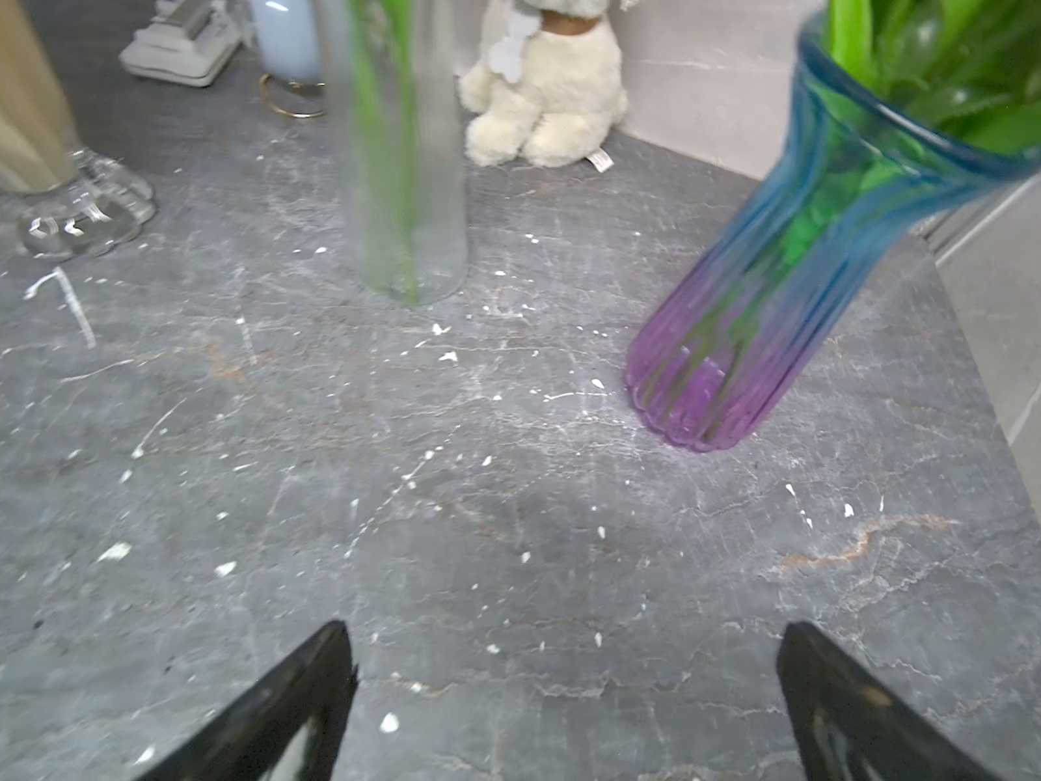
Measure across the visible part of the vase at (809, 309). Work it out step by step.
Physical size ≈ 18.0 cm
Opposite edges: (739, 440), (911, 121)
Apparent size = √((911 - 739)² + (440 - 121)²) = 362 px
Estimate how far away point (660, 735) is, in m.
0.232
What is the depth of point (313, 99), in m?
0.422
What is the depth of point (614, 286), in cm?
38.6
